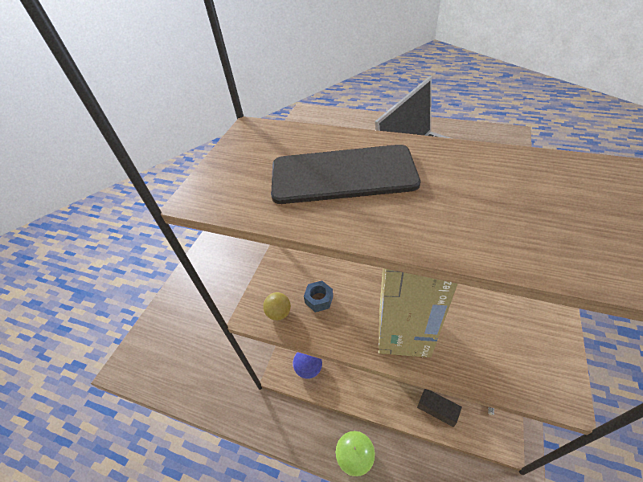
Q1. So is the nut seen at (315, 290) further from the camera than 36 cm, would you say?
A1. Yep.

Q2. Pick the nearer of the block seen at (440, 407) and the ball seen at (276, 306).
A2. The ball.

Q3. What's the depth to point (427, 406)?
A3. 62.8 cm.

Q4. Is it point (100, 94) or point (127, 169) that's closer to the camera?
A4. Point (127, 169).

